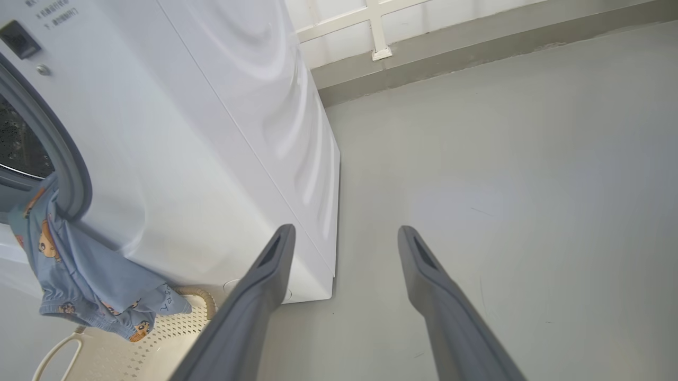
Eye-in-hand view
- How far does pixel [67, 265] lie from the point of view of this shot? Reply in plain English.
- The distance from the camera to pixel [67, 265] is 29.6 cm.
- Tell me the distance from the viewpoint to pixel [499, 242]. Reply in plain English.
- Pixel [499, 242] appears at a camera distance of 39.7 cm.
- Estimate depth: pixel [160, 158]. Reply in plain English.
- From the lens, pixel [160, 158] is about 21.3 cm away.
